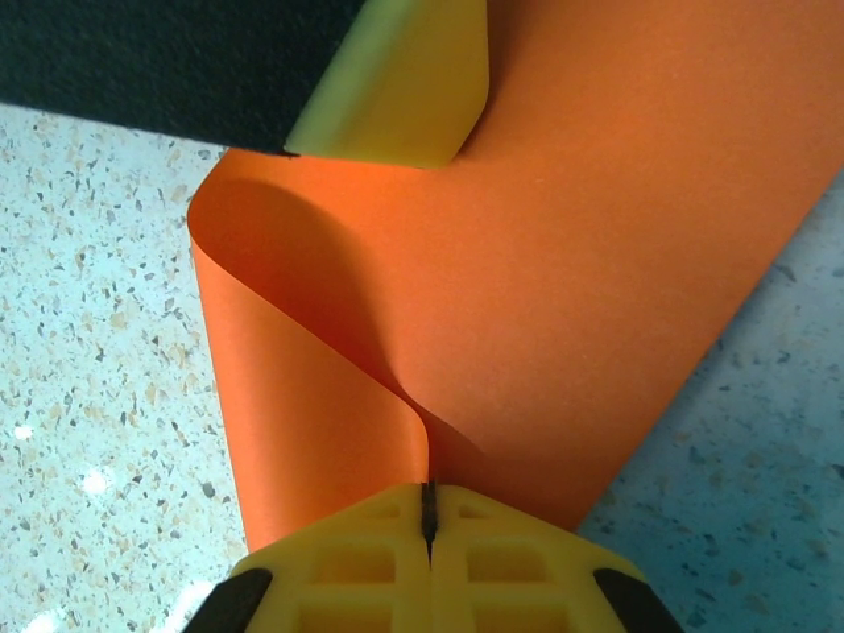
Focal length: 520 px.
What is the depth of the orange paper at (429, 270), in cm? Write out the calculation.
True size ≈ 10.5 cm
Edges: (200, 286), (781, 247)
Size in pixels = √((781 − 200)² + (286 − 247)²) = 582 px
Distance = focal length × true size ÷ size in pixels = 520 × 10.5 ÷ 582 = 9.4 cm
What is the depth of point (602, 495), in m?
0.08
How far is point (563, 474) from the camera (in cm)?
8.6
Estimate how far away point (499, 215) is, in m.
0.09
